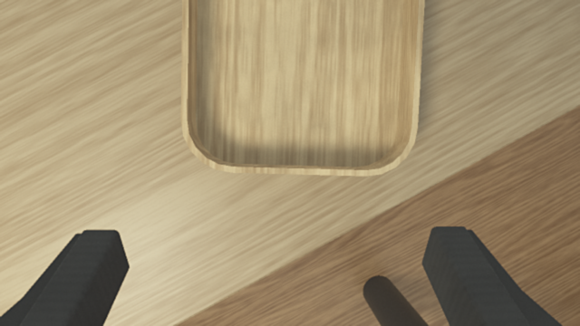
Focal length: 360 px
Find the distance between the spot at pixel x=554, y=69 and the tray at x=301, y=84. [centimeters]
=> Best guess: 23.5 cm.
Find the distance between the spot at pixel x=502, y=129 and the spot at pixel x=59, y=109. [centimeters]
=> Best guess: 39.5 cm.
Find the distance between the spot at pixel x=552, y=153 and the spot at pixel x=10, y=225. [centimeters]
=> Best guess: 121.7 cm.
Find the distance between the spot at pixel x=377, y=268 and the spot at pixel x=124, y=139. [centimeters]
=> Best guess: 86.3 cm.
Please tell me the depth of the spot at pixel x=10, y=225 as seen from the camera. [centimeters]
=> I'd say 31.4 cm.
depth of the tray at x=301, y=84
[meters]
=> The depth is 0.317 m.
